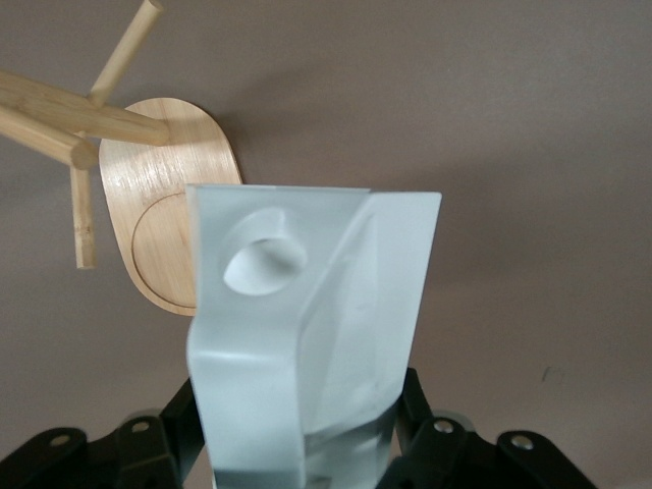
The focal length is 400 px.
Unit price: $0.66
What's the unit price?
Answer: The unit price is $0.66.
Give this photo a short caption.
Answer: Wooden peg stand seen past a pale gripper
Pick the farther one: the point at (385, 423) or the point at (395, 472).
Answer: The farther one is the point at (385, 423).
How distant is the point at (518, 140) from the pegs near (85, 209)? Give it in meters. A rough figure will do.
Answer: Estimated: 0.39 m.
the depth at the point at (518, 140)? Give it in meters. A rough figure will do.
Answer: Approximately 0.40 m.
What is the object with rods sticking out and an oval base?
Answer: A stand with pegs
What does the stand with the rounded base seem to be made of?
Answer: It seems to be made of light-coloured wood.
I want to know how far the pegs near (85, 209) is from the camera. Give it in meters. A rough figure will do.
Answer: Approximately 0.23 m.
